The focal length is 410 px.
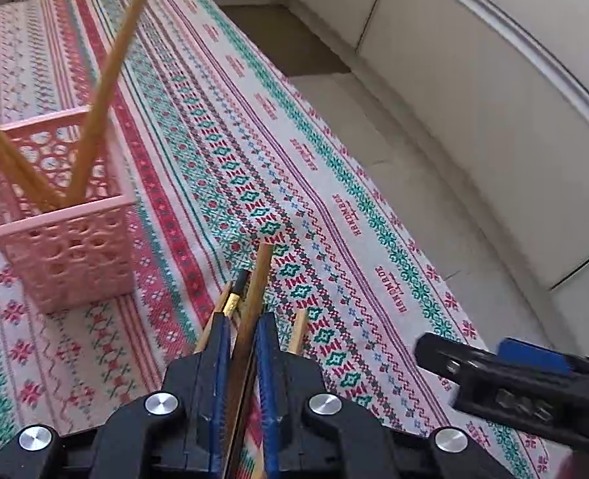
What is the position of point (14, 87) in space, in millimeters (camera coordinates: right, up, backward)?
(-273, 151, -311)

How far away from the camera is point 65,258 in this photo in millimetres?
185

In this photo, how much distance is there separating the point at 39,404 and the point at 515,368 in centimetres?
25.1

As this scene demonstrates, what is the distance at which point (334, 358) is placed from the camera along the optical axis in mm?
269

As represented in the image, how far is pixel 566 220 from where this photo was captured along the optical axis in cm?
63.4

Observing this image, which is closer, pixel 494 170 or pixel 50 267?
pixel 50 267

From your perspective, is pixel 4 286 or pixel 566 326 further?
pixel 566 326

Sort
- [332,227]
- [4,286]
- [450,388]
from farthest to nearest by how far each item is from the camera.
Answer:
1. [332,227]
2. [450,388]
3. [4,286]

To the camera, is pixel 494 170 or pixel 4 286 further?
pixel 494 170

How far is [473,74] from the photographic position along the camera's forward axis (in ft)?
2.343

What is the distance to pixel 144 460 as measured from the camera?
6.2 cm

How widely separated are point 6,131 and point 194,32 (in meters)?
0.322

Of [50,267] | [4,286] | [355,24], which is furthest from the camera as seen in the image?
[355,24]

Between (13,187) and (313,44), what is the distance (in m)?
1.072

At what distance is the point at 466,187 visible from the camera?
84.5cm

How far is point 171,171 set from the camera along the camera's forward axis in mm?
317

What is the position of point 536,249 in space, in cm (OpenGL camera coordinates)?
(48.7, -2.3, -70.9)

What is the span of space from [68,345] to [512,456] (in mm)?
337

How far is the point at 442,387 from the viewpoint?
276 millimetres

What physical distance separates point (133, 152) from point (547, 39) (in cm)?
68.7

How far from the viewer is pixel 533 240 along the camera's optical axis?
71.2cm

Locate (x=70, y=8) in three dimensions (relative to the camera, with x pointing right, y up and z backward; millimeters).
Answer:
(-279, 297, -399)

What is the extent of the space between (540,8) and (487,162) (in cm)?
33.4
